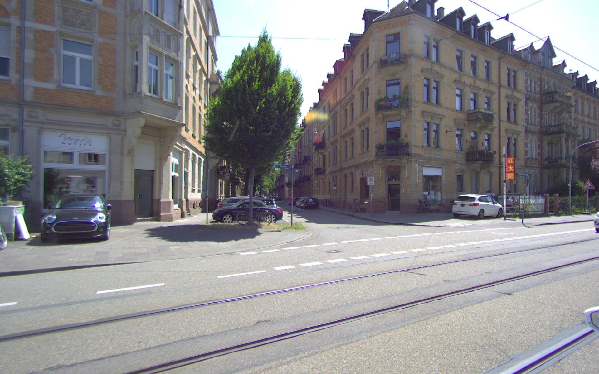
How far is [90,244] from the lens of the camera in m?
8.31

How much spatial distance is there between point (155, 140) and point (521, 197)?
2462 cm

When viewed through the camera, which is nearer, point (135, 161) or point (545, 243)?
point (545, 243)

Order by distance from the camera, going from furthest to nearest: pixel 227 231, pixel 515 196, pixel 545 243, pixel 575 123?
pixel 575 123 > pixel 515 196 > pixel 227 231 > pixel 545 243

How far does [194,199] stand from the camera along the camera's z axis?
990 inches

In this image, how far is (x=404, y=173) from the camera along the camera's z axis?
81.7ft

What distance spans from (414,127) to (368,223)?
13350 millimetres

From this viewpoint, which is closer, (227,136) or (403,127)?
(227,136)

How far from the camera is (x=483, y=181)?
30.8 metres

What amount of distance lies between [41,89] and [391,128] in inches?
1072

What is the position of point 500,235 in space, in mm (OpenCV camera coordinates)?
(6652, 1487, 10265)

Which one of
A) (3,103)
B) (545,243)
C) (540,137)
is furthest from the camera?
(540,137)

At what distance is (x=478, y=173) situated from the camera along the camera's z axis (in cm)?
2996

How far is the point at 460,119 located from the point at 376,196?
11.2 m

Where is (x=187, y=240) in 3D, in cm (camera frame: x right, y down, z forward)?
(-350, 150, 941)

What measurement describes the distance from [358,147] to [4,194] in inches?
988

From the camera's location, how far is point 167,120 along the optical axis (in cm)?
1636

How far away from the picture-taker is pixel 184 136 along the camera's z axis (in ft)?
70.9

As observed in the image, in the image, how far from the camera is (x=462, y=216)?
752 inches

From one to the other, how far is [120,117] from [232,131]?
564cm

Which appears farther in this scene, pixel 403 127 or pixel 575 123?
pixel 575 123

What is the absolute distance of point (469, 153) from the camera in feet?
93.2

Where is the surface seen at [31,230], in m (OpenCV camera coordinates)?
(-8.87, 1.30, 10.08)
